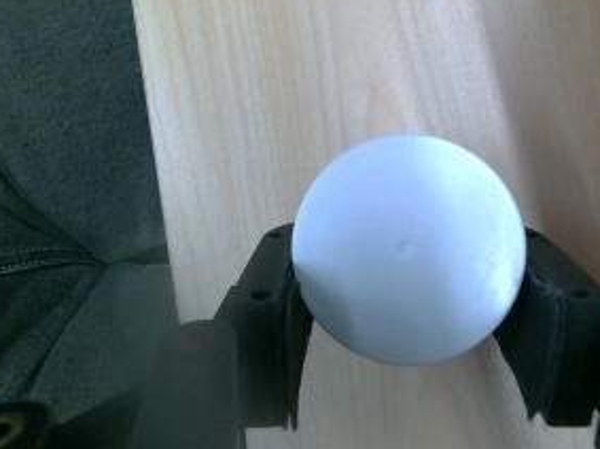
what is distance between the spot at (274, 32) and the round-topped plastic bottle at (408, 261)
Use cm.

9.8 cm

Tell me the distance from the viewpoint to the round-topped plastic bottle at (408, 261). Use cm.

7.9 cm

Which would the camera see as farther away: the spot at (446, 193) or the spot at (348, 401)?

the spot at (348, 401)

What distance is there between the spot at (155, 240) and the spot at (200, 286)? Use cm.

15.3 cm

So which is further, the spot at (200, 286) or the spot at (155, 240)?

the spot at (155, 240)

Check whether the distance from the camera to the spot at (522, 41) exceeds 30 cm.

no

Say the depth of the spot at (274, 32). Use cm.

14.5 cm

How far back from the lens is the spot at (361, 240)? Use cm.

8.1 cm

